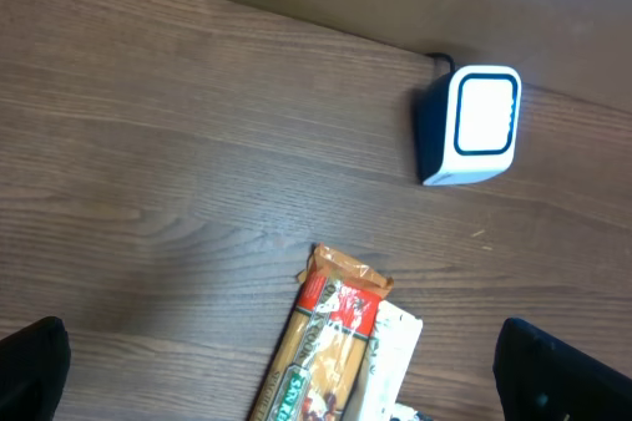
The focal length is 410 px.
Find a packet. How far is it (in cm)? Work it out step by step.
Pixel: (308, 383)
Edge pixels: (285, 332), (360, 361)
Apparent size = √((360 - 285)² + (361 - 332)²) = 80 px
True size ≈ 8.2 cm
Depth = focal length × true size / apparent size = 410 × 8.2 / 80 = 42.0 cm
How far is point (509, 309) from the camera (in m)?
0.494
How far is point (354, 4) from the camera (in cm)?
44.7
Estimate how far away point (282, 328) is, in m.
0.433
